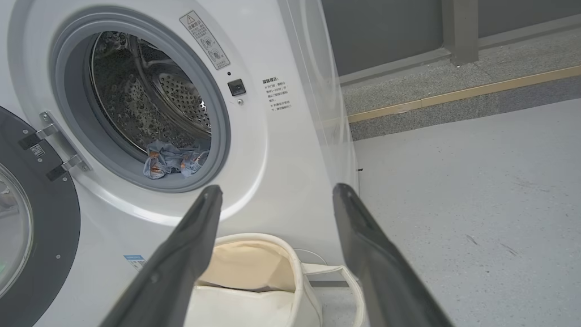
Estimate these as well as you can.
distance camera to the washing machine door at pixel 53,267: 20.9 inches
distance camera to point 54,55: 17.6 inches
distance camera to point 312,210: 20.5 inches
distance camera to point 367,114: 43.6 inches
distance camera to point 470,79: 40.8 inches
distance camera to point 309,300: 18.3 inches
